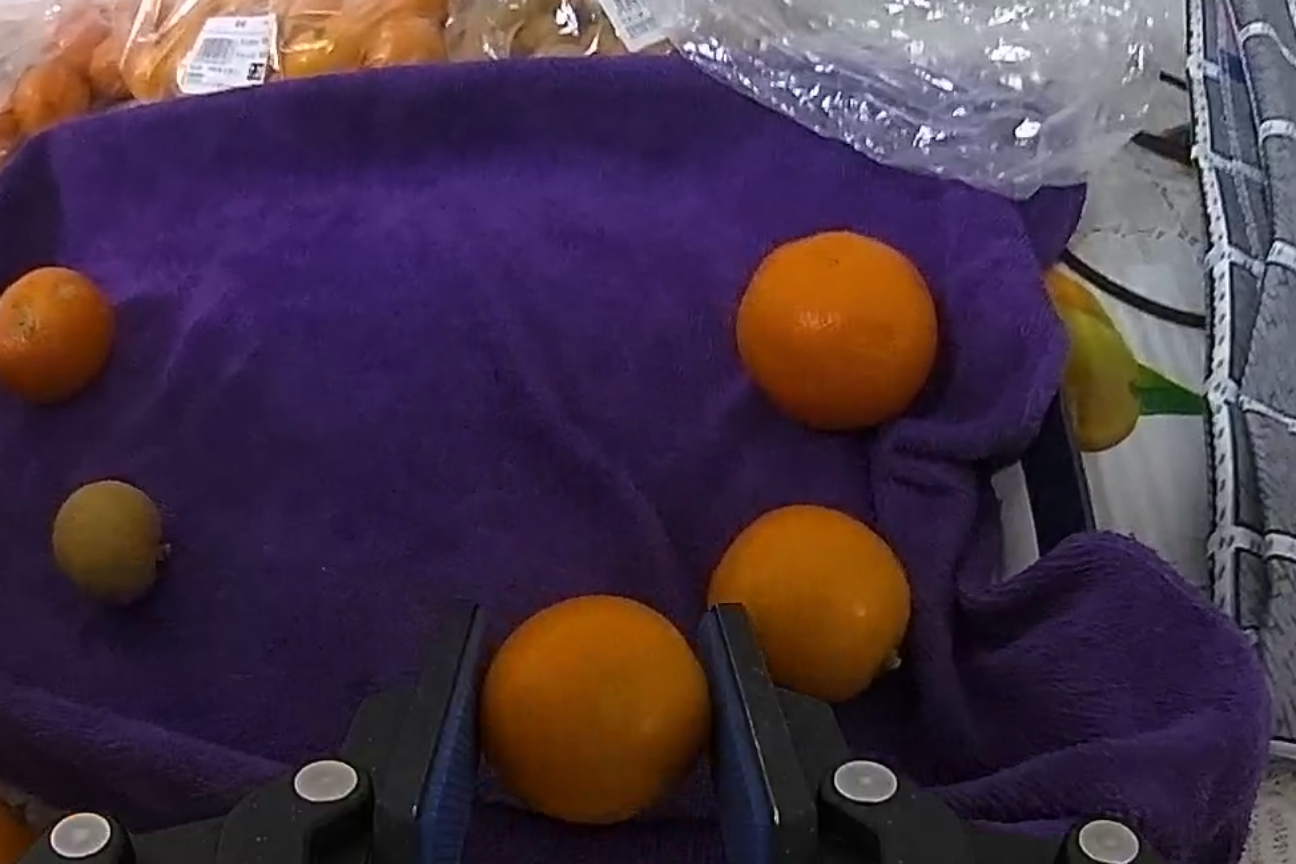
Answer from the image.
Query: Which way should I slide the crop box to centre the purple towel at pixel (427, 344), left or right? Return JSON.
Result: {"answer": "left"}
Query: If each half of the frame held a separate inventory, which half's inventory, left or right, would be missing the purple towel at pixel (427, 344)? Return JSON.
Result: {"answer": "right"}
